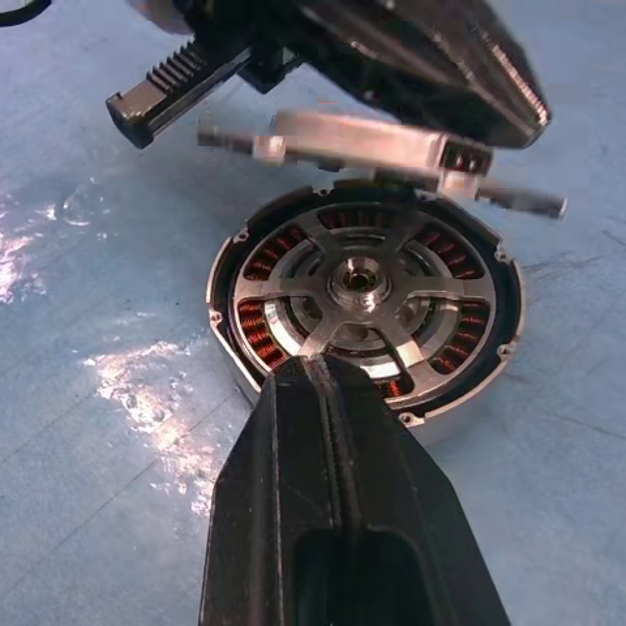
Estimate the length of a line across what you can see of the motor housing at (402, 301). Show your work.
True size: about 9.6 cm
Edge pixels: (211, 268), (522, 323)
Size in the image = sqrt((522 - 211)^2 + (323 - 268)^2) = 316 px
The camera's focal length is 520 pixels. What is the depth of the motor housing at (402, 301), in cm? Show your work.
Depth = focal length * true size / size in the image = 520 * 9.6 / 316 = 15.8 cm
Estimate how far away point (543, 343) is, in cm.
18.2
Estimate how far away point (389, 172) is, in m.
0.121
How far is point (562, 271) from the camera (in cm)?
19.7
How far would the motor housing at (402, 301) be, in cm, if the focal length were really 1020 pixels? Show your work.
Depth = focal length * true size / size in the image = 1020 * 9.6 / 316 = 31.0 cm
